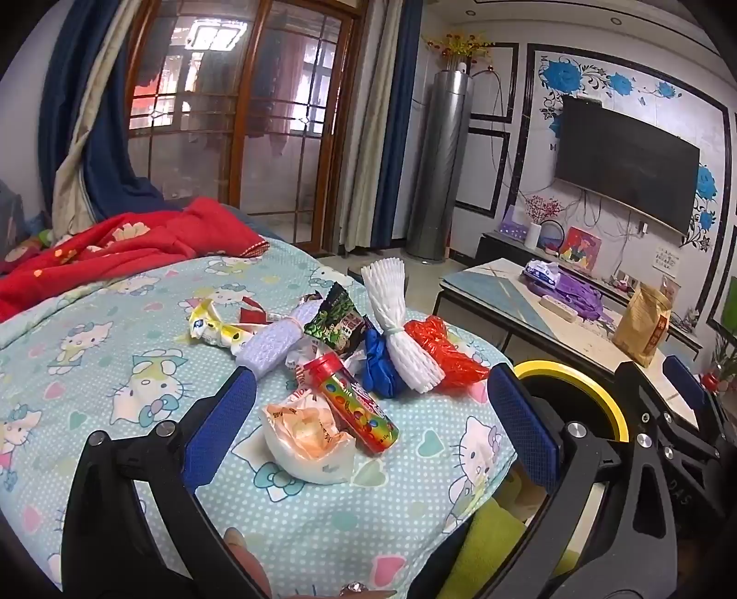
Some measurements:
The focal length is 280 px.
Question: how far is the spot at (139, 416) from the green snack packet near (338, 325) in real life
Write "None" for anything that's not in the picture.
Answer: 221 millimeters

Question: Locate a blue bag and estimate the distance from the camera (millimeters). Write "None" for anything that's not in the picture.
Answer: (377, 364), 276 millimeters

